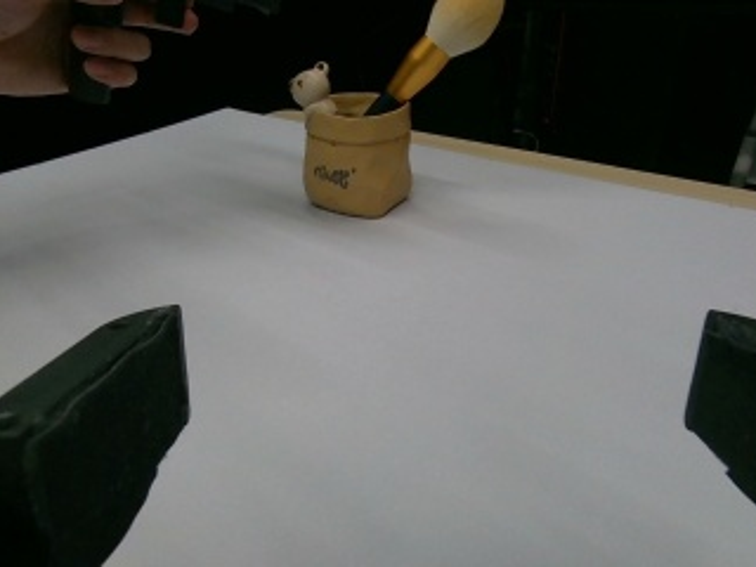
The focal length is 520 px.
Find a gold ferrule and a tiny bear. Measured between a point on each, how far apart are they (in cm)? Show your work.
Gold ferrule: at (424, 62), depth: about 36.2 cm
Tiny bear: at (310, 83), depth: about 36.3 cm
Gap in the image plane: about 8.2 cm
Depth gap = 36.3 - 36.2 = 0.1 cm
Straight-line distance = sqrt(gap in the image plane^2 + depth gap^2) = sqrt(8.2^2 + 0.1^2) = 8.2 cm
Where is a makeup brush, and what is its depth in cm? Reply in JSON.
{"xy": [471, 24], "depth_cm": 34.1}
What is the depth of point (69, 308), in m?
0.315
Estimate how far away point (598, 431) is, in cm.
21.5
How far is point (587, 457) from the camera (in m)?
0.205
